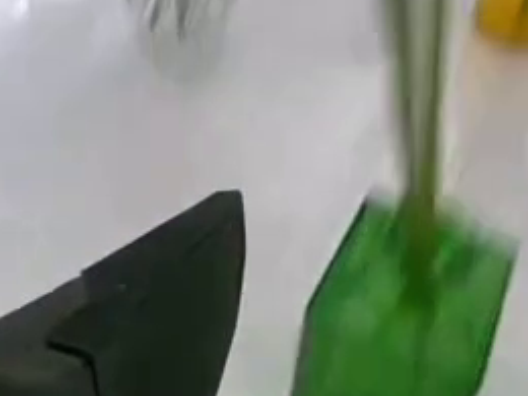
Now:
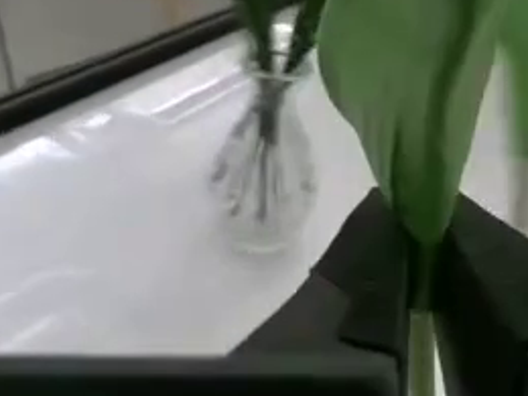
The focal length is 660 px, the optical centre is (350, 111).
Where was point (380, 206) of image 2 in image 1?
on the gripper
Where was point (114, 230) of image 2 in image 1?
[31, 51]
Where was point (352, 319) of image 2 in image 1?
on the gripper
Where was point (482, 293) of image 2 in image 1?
on the gripper
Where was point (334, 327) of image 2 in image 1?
on the gripper
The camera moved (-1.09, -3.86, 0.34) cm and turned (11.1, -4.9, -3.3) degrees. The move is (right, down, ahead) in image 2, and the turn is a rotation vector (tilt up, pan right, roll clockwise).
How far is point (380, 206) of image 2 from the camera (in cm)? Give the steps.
In image 1: it moves with the camera, so can't triangulate
Depth ≈ 9.6 cm
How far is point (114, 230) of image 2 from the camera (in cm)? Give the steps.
In image 1: (31, 51)
Lens distortion: small
With the camera's turn undone = (31, 51) rotated by (-11.1, 4.9, 3.3) degrees = (99, 163)
Parallax in y = 163 − 230 = -67 px
Pixels from centre = 163 − 111 = 52 px
Depth = (focal length × move down − pixels from centre × move ahead) ÷ parallax = (660 × (-3.86) − 52 × 0.34) ÷ (-67) = (-2547.6 − 17.68) ÷ (-67) = -2565.28 ÷ (-67) = 38.3 cm
